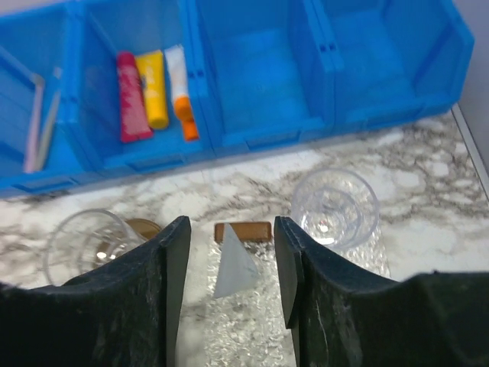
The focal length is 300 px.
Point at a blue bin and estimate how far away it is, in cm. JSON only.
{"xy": [401, 53], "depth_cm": 43.6}
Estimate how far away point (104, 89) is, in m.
0.417
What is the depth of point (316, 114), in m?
0.391
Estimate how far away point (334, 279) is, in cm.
7.2
